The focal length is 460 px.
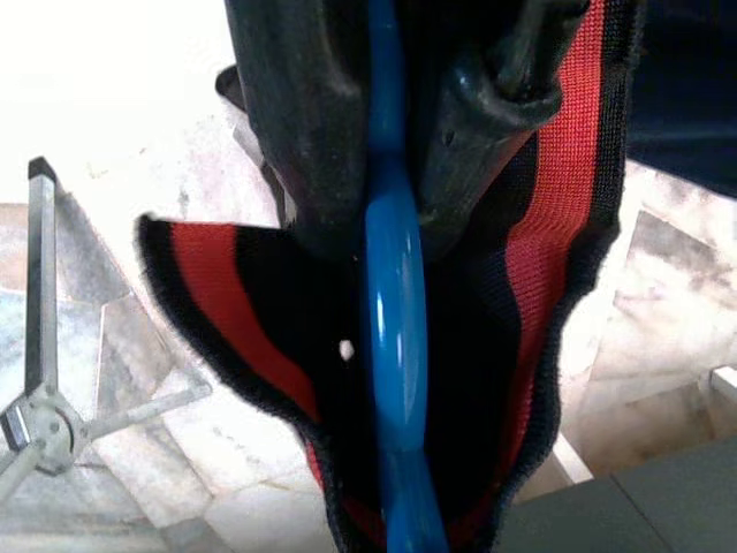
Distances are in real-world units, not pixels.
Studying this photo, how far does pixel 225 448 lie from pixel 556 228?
94.2 centimetres

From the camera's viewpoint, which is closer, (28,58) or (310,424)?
(310,424)

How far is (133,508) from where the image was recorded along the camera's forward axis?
0.924 metres

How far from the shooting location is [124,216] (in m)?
0.688

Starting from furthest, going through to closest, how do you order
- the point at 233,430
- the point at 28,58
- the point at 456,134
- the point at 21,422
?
the point at 233,430 → the point at 28,58 → the point at 21,422 → the point at 456,134

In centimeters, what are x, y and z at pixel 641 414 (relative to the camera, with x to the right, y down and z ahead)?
(65.0, 31.7, 108.0)

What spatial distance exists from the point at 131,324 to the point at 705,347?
1186mm

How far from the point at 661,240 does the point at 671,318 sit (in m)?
0.195

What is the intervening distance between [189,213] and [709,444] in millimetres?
974

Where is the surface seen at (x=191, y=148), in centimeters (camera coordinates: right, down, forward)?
(-25.7, -19.3, 66.2)

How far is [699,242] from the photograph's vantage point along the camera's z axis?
2.980 ft

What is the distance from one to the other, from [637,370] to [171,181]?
3.368 feet

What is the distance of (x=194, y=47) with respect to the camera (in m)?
0.611

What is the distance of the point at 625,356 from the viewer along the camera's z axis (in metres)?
1.004

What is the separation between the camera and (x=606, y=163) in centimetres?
9.0

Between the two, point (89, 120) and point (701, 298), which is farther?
point (701, 298)

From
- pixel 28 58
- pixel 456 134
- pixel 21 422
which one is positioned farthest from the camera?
pixel 28 58

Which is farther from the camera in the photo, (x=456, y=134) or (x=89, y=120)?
(x=89, y=120)

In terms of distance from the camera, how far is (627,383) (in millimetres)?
1036

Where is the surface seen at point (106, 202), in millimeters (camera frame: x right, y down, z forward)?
(-390, -117, 676)

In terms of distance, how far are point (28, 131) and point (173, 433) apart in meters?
0.563

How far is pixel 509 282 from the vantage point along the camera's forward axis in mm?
89

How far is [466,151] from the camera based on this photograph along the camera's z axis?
63 millimetres
